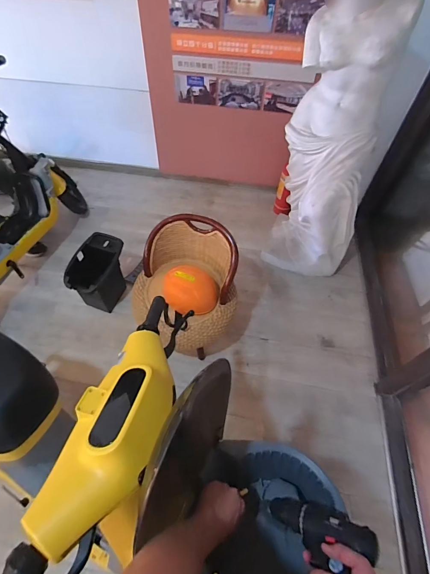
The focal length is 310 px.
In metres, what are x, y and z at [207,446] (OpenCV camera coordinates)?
(-0.017, 0.326, 0.701)

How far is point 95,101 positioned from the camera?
1.892 m

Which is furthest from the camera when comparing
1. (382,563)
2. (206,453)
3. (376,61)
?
(382,563)

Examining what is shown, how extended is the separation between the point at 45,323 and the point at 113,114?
141.3cm

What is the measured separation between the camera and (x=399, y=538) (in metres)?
1.367

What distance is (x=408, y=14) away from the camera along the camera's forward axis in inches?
38.17

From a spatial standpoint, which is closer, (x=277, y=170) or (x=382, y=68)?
(x=382, y=68)

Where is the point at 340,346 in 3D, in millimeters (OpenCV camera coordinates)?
(657, 298, 1733)

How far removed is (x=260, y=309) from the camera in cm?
190.6

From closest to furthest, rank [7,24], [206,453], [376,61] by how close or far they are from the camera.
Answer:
[206,453]
[376,61]
[7,24]

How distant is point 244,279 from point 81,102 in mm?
1583

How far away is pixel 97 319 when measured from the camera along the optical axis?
177.9 centimetres

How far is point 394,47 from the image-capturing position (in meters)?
1.048

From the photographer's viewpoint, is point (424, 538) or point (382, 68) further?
point (424, 538)

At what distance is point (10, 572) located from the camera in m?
0.448

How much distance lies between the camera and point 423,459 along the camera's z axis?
4.905 feet

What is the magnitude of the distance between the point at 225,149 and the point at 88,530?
2.060 m

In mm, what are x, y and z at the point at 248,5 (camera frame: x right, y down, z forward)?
(159, -1351, 1355)

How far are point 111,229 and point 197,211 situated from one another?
25.92 inches

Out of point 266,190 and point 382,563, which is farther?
point 266,190

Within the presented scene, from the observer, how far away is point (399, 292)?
76.05 inches

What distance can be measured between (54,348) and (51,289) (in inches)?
16.13

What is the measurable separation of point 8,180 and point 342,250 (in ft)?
6.758
